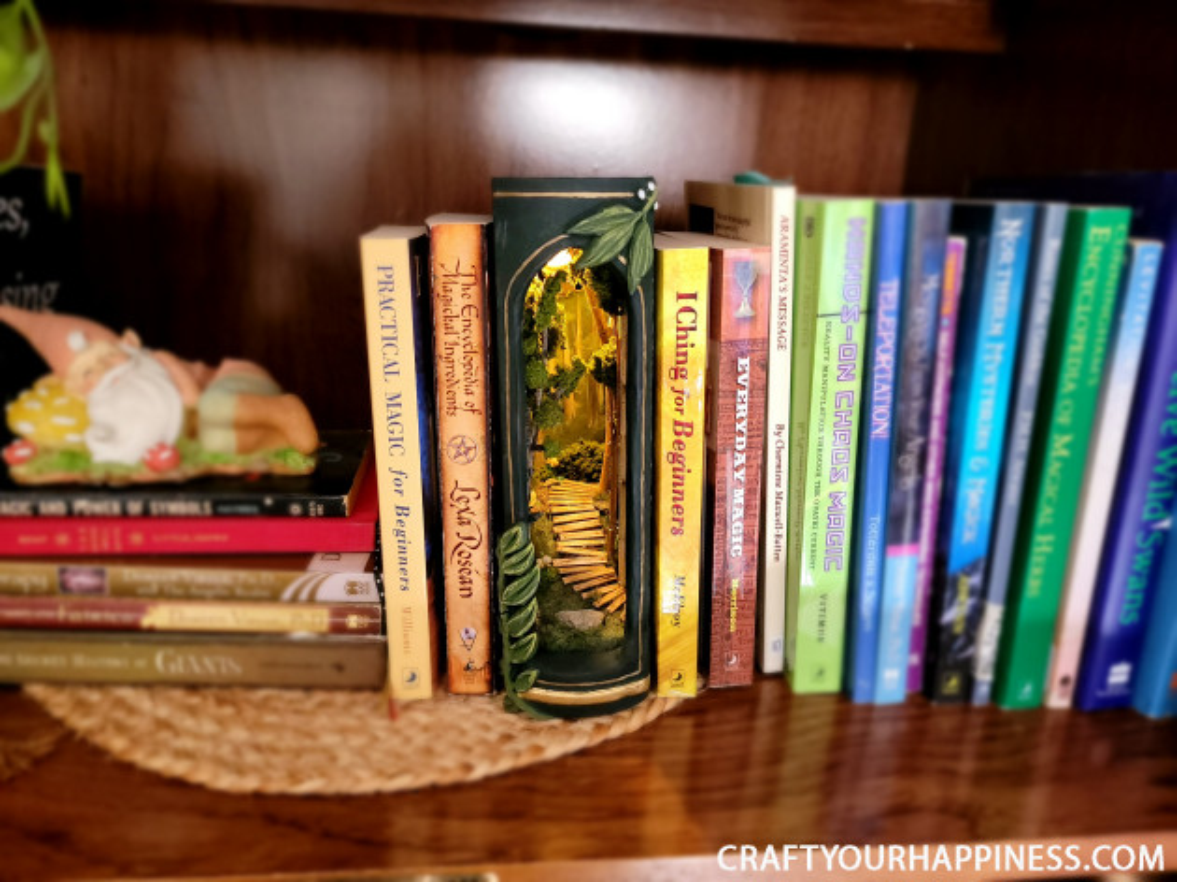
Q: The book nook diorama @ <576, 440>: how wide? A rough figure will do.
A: 7 cm
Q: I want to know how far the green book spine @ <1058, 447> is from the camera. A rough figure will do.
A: 57 cm
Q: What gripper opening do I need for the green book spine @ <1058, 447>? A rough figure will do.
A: 2 cm
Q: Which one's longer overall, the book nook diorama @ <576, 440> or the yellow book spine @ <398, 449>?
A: the book nook diorama
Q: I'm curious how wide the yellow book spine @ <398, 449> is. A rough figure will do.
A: 2 cm
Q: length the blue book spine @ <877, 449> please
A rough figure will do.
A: 22 cm
